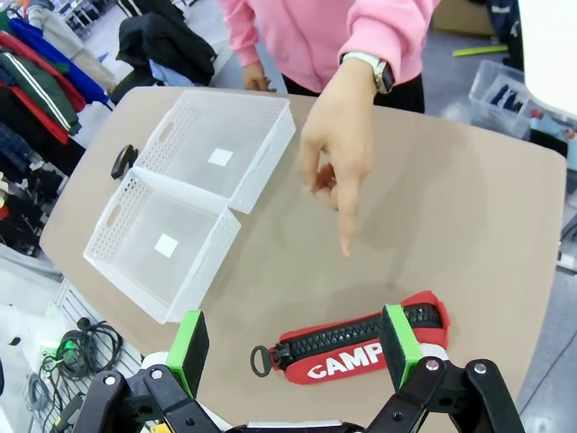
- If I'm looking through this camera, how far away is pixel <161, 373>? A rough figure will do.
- Depth: 9 centimetres.
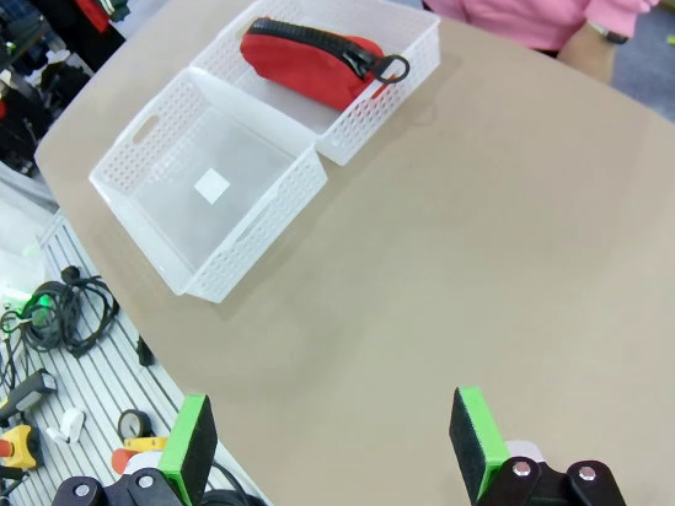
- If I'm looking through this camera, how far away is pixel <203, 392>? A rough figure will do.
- Depth: 46 centimetres.
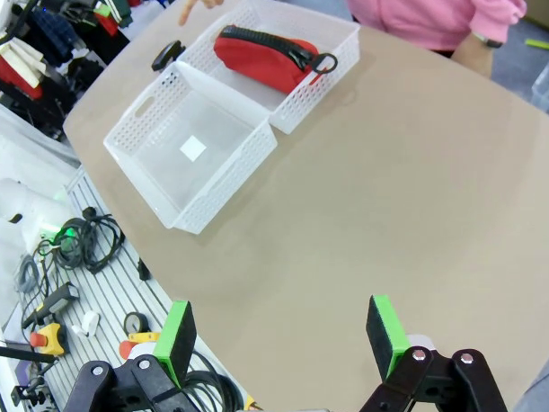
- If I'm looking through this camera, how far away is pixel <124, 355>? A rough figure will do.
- Depth: 51 centimetres.
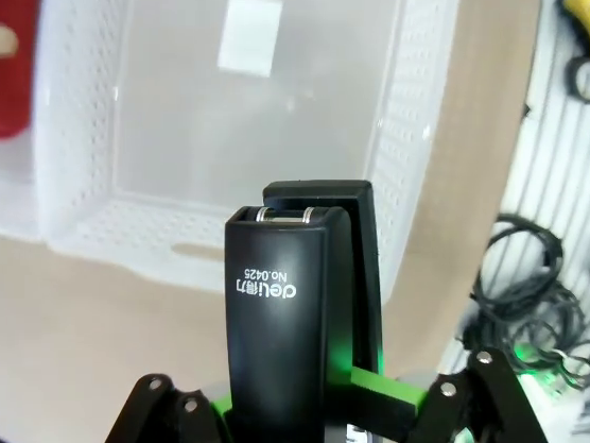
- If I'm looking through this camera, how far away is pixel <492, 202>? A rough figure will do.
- Depth: 27 centimetres.
